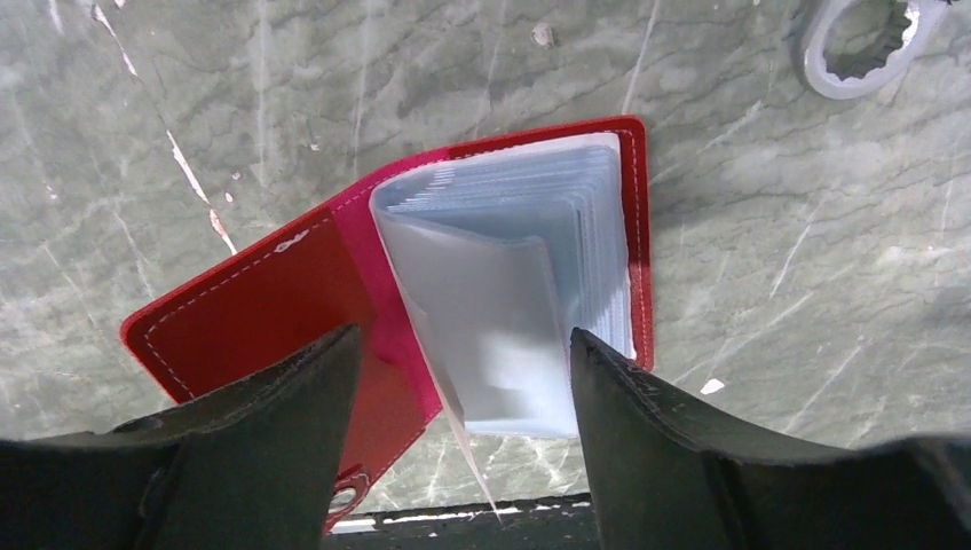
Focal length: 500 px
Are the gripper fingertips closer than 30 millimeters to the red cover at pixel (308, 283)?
No.
